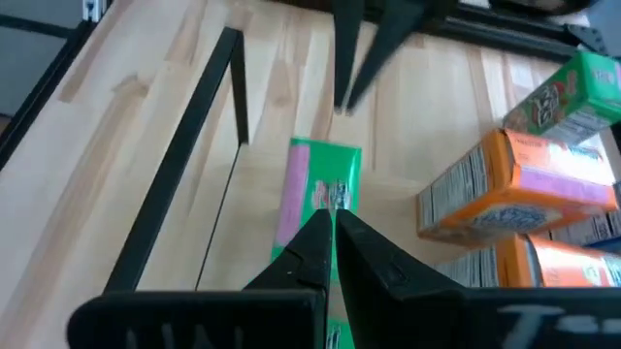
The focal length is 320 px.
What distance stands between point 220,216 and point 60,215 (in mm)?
160

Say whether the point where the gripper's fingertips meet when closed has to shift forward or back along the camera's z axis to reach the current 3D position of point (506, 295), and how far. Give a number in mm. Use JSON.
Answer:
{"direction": "back", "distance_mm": 74}

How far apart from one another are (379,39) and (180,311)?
0.147m

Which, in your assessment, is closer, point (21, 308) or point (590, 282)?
point (590, 282)

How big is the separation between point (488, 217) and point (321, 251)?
19.4 centimetres

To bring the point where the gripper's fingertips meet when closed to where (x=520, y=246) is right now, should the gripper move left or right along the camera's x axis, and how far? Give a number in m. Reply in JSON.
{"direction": "right", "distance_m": 0.101}

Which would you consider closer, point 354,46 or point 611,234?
point 354,46

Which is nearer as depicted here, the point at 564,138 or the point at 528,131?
the point at 564,138

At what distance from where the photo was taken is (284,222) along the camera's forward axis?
0.150 meters

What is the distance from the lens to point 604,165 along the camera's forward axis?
193 millimetres

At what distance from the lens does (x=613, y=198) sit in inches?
7.31

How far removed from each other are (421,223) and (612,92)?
224mm

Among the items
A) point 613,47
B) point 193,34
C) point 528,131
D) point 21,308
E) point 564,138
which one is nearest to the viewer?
point 21,308

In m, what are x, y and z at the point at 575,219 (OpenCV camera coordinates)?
(0.176, 0.031, 0.206)

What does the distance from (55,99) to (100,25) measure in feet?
0.405

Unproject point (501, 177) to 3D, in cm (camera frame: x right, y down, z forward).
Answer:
(11.5, 0.3, 18.7)

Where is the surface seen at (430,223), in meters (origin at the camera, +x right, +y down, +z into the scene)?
(0.103, 0.043, 0.267)

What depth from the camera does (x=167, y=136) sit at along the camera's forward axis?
34.7 cm

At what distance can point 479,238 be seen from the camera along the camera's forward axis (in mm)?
263

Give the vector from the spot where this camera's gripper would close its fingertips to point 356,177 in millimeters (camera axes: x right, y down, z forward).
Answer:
(15, -16, 57)

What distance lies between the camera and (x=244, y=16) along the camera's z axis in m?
0.449

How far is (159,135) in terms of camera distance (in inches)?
13.63

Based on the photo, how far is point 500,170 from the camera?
189 millimetres

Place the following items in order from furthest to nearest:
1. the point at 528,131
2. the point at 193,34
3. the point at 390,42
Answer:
the point at 193,34 > the point at 528,131 > the point at 390,42

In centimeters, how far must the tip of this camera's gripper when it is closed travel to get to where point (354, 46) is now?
9.1

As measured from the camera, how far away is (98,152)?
0.327 meters

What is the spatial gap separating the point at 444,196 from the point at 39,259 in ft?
1.155
